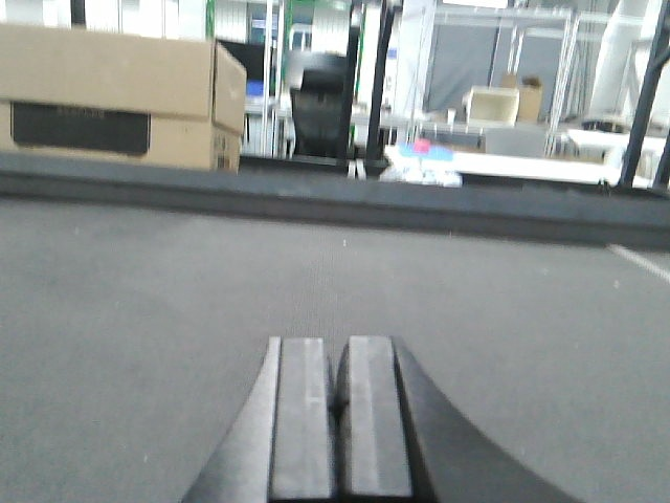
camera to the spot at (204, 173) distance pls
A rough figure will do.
Approx. 0.90 m
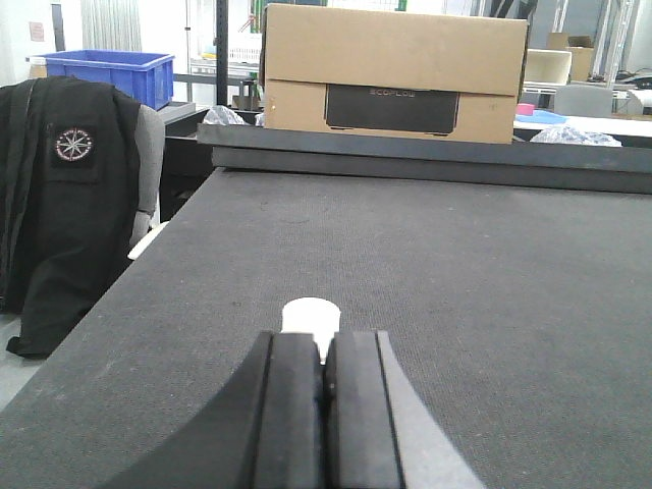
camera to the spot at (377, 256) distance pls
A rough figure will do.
Approx. 0.58 m
